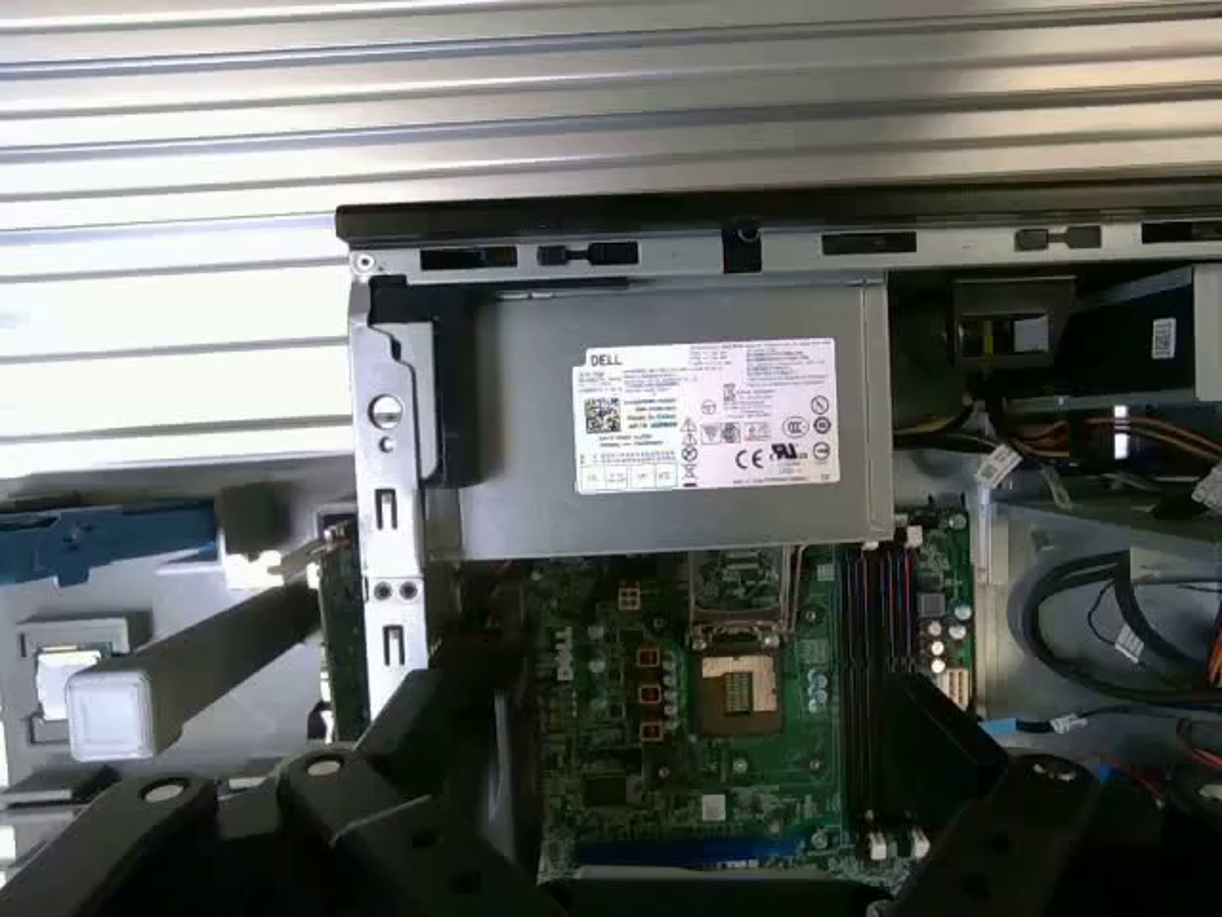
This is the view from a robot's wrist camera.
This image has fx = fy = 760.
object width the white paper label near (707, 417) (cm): 4.3
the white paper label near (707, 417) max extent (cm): 7.8
